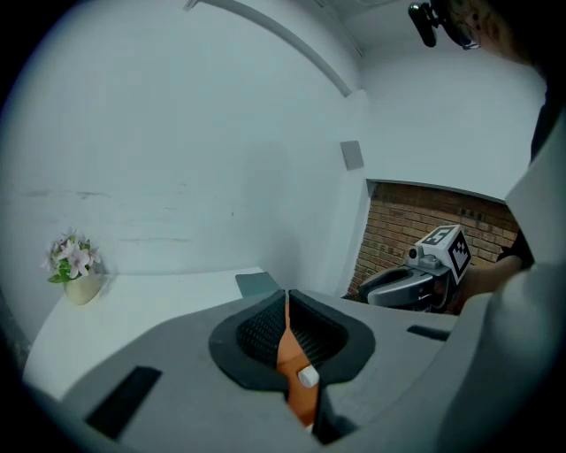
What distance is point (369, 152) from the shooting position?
0.88 m

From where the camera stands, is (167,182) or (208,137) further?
(208,137)

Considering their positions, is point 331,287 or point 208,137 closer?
point 208,137

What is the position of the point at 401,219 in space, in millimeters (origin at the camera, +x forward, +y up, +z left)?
(852, 49, -915)

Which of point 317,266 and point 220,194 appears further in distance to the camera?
point 317,266

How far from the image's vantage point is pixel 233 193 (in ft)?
1.73

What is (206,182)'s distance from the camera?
45.1 centimetres

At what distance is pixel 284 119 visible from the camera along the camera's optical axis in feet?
1.88

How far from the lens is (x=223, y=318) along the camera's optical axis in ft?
0.19

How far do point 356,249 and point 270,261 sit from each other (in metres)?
0.81

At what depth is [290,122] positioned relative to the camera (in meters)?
0.60

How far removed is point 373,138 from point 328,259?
3.532 ft

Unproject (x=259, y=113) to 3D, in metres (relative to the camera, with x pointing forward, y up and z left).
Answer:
(0.492, 0.507, 0.111)

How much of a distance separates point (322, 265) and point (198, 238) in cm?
92.8

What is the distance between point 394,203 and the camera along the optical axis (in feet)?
2.92

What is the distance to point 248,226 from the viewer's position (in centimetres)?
60.1

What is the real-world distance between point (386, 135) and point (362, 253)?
1001 millimetres
